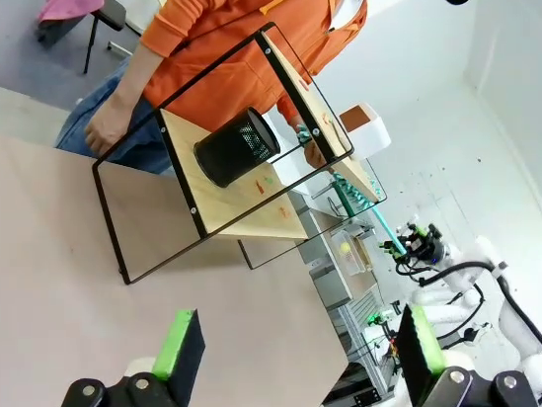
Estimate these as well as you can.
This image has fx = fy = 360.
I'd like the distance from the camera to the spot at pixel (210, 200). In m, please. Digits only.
0.47
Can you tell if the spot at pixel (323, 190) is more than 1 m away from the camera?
Yes
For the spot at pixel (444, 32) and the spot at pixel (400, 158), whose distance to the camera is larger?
spot at pixel (400, 158)
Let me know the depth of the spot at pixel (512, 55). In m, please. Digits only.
2.28
